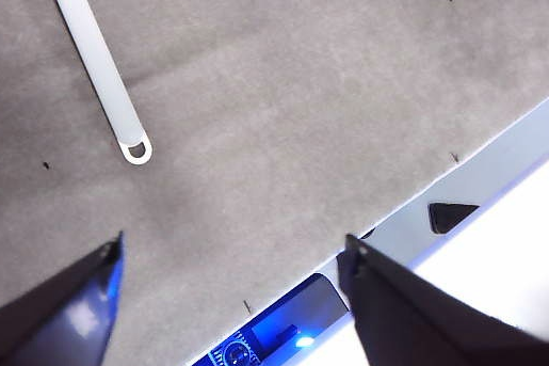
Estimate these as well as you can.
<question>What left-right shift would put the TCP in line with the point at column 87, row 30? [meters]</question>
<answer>0.097 to the left</answer>
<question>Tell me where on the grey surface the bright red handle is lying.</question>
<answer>The handle is white, not red; it's at the upper left.</answer>
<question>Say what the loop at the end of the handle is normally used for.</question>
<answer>Hanging it up</answer>
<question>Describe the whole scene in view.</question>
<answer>A greyish, cloth-like surface fills most of the view, with a white handle ending in a loop lying on it at the upper left. Two dark gripper fingers reach in from the bottom corners. Along the lower right there is a pale edge with a dark triangular mark, a glossy panel lit with blue light, and a bright white area beyond.</answer>
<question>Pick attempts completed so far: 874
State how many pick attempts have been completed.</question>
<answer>874 pick attempts</answer>
